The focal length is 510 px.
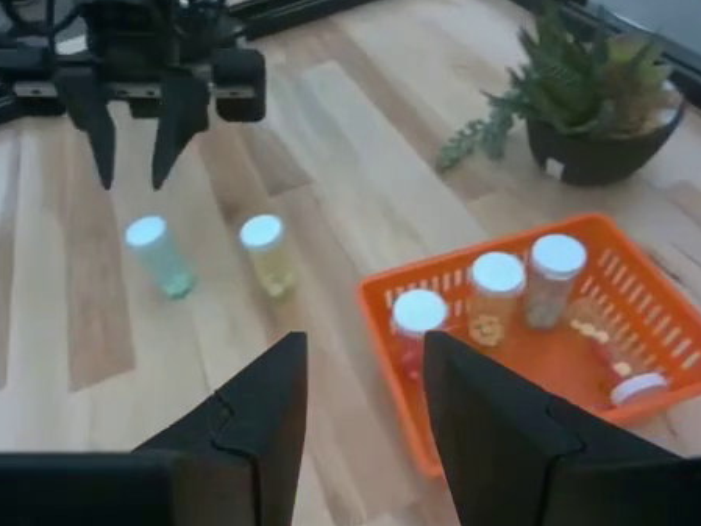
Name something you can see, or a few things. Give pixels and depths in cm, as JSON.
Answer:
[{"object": "basket", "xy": [647, 331], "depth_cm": 28.0}]

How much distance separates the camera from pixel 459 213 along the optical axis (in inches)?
15.38

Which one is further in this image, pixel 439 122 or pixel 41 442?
pixel 439 122

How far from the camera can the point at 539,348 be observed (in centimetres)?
30.9

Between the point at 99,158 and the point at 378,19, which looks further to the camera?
the point at 378,19

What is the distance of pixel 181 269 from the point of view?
35.6 centimetres

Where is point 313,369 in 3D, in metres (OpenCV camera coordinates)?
(-0.024, 0.066, 0.317)

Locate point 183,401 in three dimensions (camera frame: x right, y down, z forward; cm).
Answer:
(-10.5, 8.7, 31.0)

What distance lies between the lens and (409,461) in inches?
10.83

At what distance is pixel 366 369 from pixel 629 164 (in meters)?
0.232

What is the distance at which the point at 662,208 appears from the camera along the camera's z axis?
37.3 centimetres

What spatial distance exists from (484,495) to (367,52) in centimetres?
55.6

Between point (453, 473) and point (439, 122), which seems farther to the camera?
point (439, 122)

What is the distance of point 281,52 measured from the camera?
1.927 feet

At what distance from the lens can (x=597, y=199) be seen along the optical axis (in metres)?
0.386

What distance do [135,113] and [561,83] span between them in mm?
305

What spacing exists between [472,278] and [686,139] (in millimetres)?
270

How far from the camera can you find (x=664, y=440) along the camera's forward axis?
27.1cm
